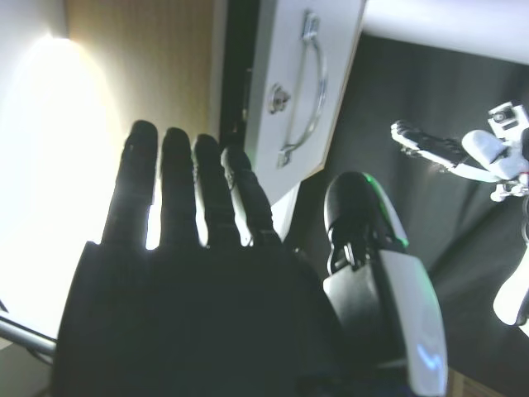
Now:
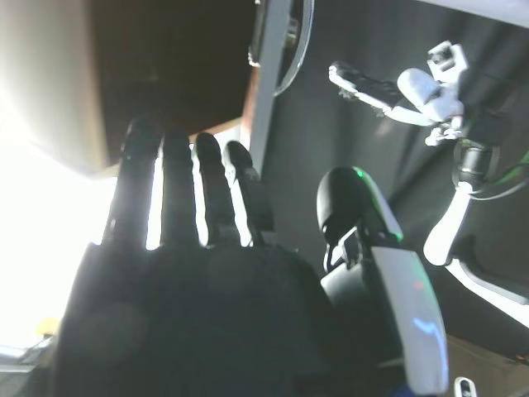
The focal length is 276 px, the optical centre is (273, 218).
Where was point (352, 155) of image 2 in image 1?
[406, 206]
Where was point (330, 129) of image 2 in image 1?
[383, 179]
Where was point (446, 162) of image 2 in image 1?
[508, 216]
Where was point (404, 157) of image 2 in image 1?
[463, 210]
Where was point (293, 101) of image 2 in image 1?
[348, 153]
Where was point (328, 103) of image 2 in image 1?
[382, 155]
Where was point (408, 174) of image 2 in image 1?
[468, 228]
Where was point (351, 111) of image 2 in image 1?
[406, 163]
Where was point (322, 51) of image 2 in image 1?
[378, 109]
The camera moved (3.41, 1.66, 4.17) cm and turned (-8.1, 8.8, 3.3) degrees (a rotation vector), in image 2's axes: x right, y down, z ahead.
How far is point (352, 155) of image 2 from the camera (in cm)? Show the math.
In image 1: (406, 206)
Lens distortion: small
Without the rotation = (406, 206) rotated by (8.1, -8.8, -3.3) degrees = (357, 162)
Disparity in y = 162 − 155 = 7 px, too small to triangulate
Depth by eye ≈ 108.2 cm
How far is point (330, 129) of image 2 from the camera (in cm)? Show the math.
In image 1: (383, 179)
Lens distortion: small
Without the rotation = (383, 179) rotated by (8.1, -8.8, -3.3) degrees = (335, 136)
Disparity in y = 136 − 129 = 7 px, too small to triangulate
Depth by eye ≈ 107.3 cm
